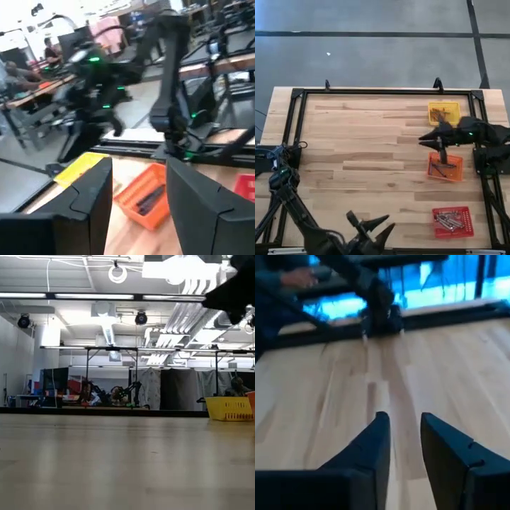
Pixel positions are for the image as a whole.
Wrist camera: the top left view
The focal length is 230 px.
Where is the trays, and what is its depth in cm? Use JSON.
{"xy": [136, 191], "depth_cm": 55.1}
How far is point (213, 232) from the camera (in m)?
0.063
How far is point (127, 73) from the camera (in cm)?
48.7
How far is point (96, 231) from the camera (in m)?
0.064
